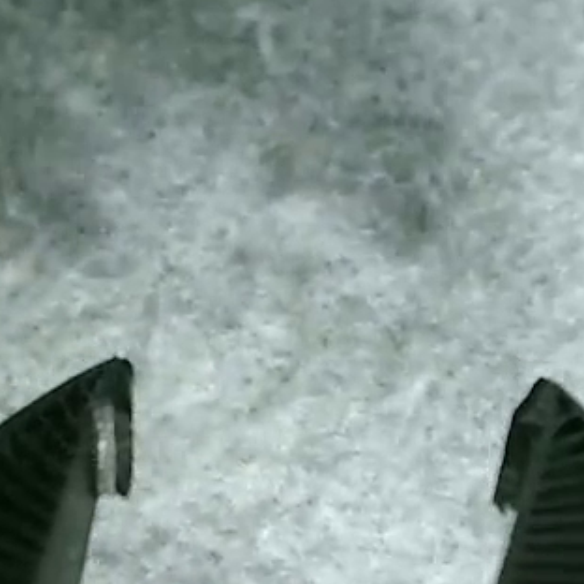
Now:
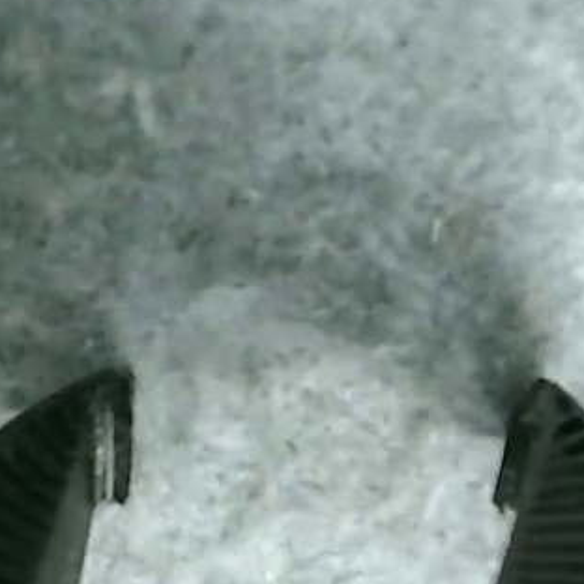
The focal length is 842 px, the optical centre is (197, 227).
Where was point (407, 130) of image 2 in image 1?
[467, 90]
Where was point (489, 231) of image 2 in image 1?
[515, 184]
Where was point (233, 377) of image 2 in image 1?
[285, 273]
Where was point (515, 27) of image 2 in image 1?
[571, 21]
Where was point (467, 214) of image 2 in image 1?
[500, 168]
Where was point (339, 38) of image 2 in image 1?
[430, 5]
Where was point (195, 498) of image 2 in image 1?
[234, 369]
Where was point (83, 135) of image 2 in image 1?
[204, 50]
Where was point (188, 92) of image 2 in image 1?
[298, 29]
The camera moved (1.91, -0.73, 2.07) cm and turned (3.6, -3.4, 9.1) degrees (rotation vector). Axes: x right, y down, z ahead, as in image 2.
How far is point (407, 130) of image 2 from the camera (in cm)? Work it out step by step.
Same point in image 1: (467, 90)
Lens distortion: small
Without the rotation = (467, 90) rotated by (-3.6, 3.4, -9.1) degrees = (499, 96)
Parallax in x = 499 - 407 = 92 px
Pixels from centre = 499 - 197 = 302 px
Depth = (focal length * move right - pixels from centre * move ahead) / parallax = (842 * 1.91 - 302 * 2.07) / 92 = (1608.22 - 625.14) / 92 = 983.08 / 92 = 10.7 cm
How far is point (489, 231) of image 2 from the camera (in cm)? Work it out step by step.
Same point in image 1: (515, 184)
Lens distortion: small
Without the rotation = (515, 184) rotated by (-3.6, 3.4, -9.1) degrees = (565, 182)
Parallax in x = 565 - 489 = 76 px
Pixels from centre = 565 - 197 = 368 px
Depth = (focal length * move right - pixels from centre * move ahead) / parallax = (842 * 1.91 - 368 * 2.07) / 76 = (1608.22 - 761.76) / 76 = 846.46 / 76 = 11.1 cm
